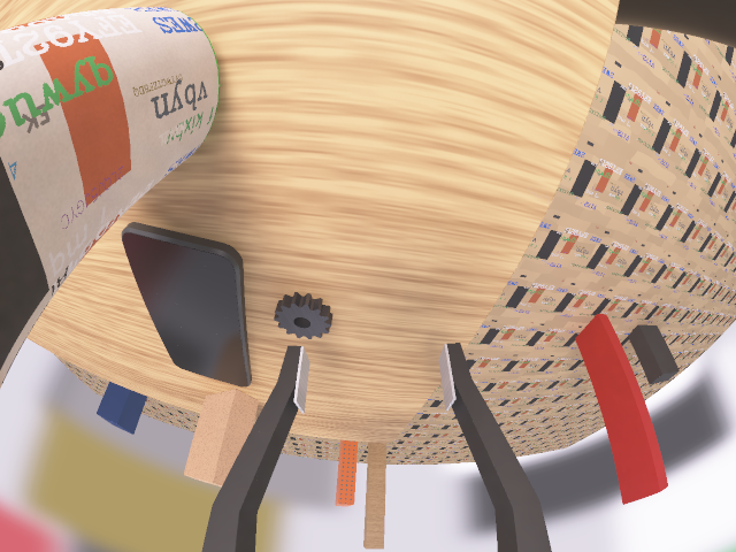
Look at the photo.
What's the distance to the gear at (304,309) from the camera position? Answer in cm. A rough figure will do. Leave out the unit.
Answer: 14
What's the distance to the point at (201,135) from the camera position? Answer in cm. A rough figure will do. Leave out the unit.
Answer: 8
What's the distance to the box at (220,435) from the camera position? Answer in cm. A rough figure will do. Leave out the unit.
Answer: 21
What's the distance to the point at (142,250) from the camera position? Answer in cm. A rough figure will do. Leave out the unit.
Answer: 12
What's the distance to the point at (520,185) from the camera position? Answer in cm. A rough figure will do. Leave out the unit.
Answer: 10
